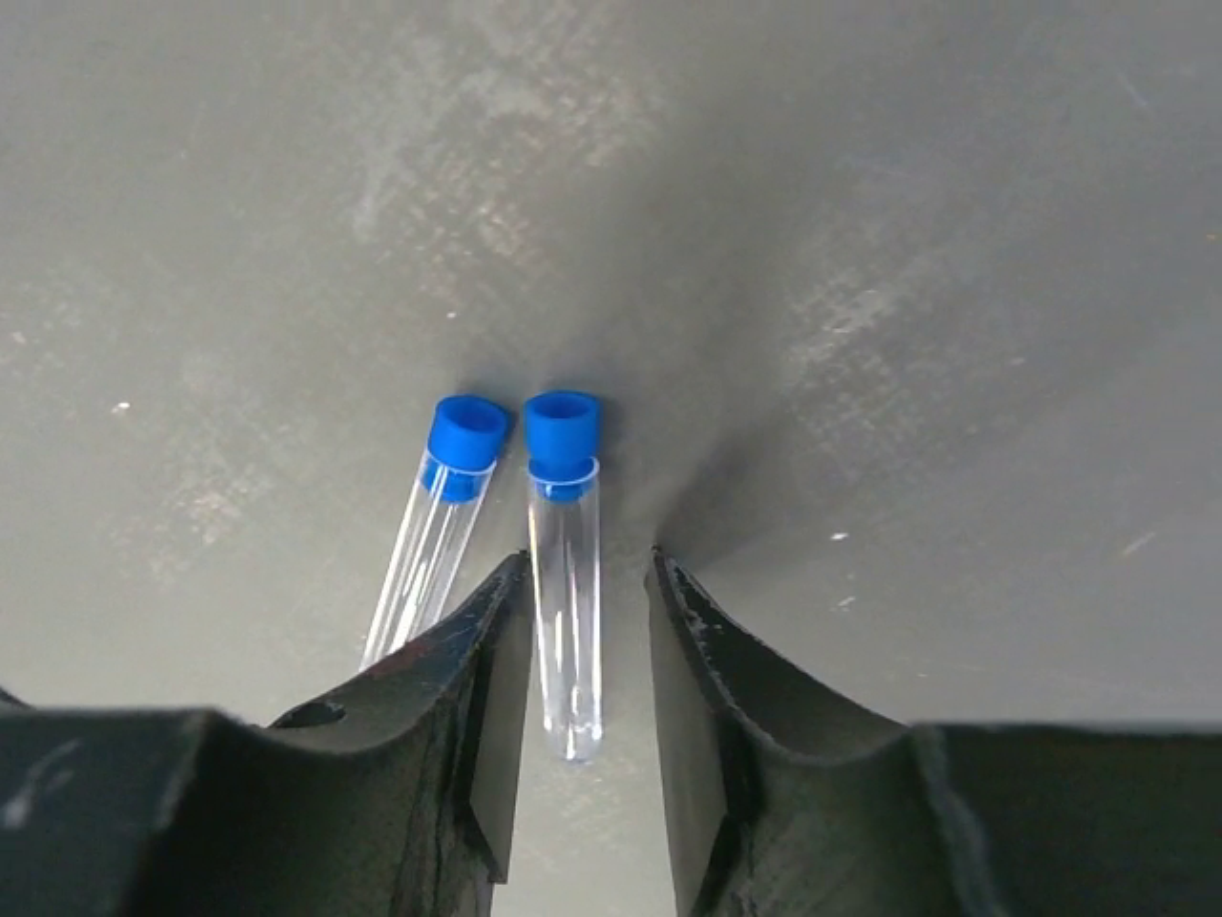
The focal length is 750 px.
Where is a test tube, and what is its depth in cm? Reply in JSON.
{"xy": [468, 430], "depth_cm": 12.9}
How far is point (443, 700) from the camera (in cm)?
7.8
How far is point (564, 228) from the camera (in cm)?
12.0
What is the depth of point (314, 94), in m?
0.114
